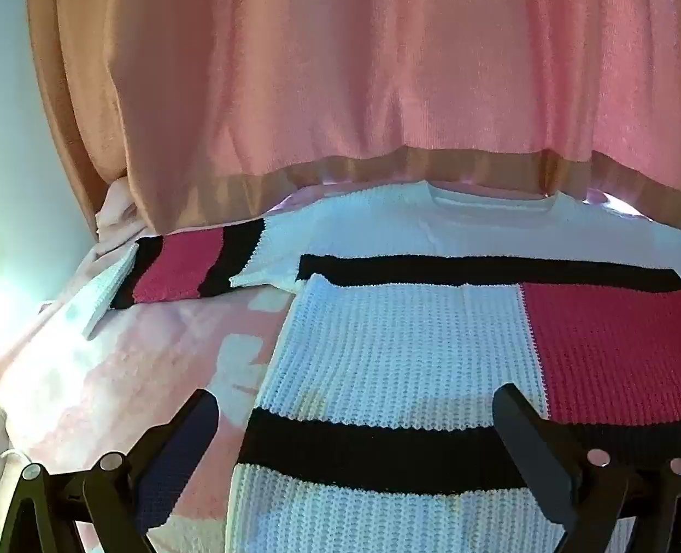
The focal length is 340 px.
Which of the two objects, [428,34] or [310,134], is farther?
[310,134]

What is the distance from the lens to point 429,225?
38.4 cm

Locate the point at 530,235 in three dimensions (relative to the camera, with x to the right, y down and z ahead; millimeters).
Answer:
(224, -51, 353)

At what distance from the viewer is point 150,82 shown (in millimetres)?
337

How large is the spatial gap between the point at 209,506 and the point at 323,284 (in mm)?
216

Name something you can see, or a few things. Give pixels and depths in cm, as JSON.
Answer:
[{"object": "knitted sweater", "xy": [398, 349], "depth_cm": 25.3}, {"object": "pink bedspread", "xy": [98, 362], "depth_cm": 27.8}]

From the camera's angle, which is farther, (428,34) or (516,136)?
(516,136)

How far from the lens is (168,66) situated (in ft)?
1.104

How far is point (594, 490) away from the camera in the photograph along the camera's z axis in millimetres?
47

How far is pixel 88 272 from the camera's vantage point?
395mm

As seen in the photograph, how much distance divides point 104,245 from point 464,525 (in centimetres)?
57.8

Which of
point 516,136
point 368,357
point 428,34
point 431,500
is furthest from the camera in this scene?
point 516,136

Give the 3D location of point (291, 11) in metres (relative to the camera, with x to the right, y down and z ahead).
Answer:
(-0.061, -0.319, 0.309)

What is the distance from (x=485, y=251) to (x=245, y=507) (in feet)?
1.063

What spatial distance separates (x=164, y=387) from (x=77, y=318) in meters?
0.192

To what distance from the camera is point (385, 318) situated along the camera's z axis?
0.281 meters

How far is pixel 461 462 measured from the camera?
6.93 inches

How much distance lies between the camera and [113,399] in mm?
242
